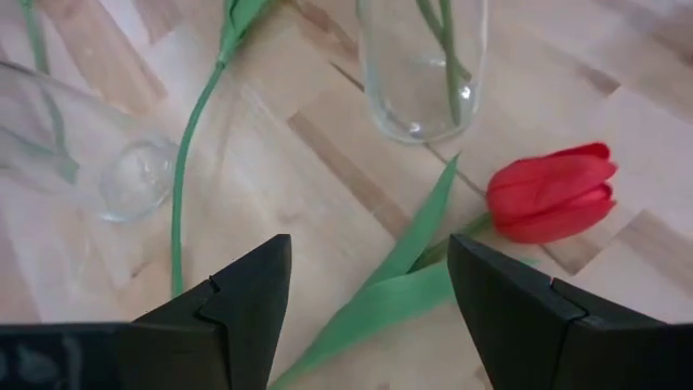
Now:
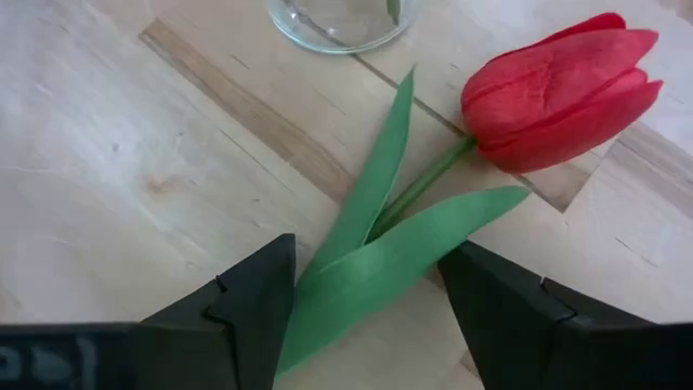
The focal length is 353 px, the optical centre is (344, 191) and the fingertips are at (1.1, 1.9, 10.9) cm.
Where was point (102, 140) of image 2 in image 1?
[258, 186]
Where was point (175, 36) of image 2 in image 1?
[309, 124]
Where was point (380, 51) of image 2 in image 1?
[445, 142]
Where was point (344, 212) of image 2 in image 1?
[395, 250]
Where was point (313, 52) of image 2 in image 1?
[396, 140]
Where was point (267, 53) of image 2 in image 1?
[366, 138]
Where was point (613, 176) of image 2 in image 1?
[619, 252]
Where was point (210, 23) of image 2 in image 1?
[331, 117]
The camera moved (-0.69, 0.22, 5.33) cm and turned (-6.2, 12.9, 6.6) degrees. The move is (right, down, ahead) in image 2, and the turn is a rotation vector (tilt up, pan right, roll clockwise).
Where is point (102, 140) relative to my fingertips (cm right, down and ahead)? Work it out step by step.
In image 1: (258, 186)
Lens distortion: small
With the camera's turn undone = (258, 186) rotated by (6.2, -12.9, -6.6) degrees = (164, 161)
Parallax in x = 164 - 102 = 62 px
Pixels from centre = 164 - 344 = -180 px
Depth = (focal length * move right - pixels from centre * move ahead) / parallax = (353 * (-0.69) - (-180) * 5.33) / 62 = (-243.57 - (-959.4)) / 62 = 715.83 / 62 = 11.5 cm
Right of the camera = (x - centre x) * depth / focal length = (102 - 344) * 11.5 / 353 = -7.9 cm
Down from the camera = (y - centre y) * depth / focal length = (140 - 191) * 11.5 / 353 = -1.7 cm
From the fingertips = (right, down, depth) - fingertips = (-7.9, -1.7, 11.5) - (1.1, 1.9, 10.9) = (-9.0, -3.6, 0.6) cm
Between the fingers? no
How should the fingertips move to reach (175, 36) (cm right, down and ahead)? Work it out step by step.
In image 1: (309, 124)
Lens distortion: small
With the camera's turn undone = (309, 124) rotated by (6.2, -12.9, -6.6) degrees = (213, 88)
Parallax in y = 88 - 36 = 52 px
Pixels from centre = 88 - 191 = -103 px
Depth = (focal length * move down - pixels from centre * move ahead) / parallax = (353 * 0.22 - (-103) * 5.33) / 52 = (77.66 - (-548.99)) / 52 = 626.65 / 52 = 12.1 cm
Right of the camera = (x - centre x) * depth / focal length = (175 - 344) * 12.1 / 353 = -5.8 cm
Down from the camera = (y - centre y) * depth / focal length = (36 - 191) * 12.1 / 353 = -5.3 cm
From the fingertips = (right, down, depth) - fingertips = (-5.8, -5.3, 12.1) - (1.1, 1.9, 10.9) = (-6.9, -7.2, 1.2) cm
Between the fingers? no
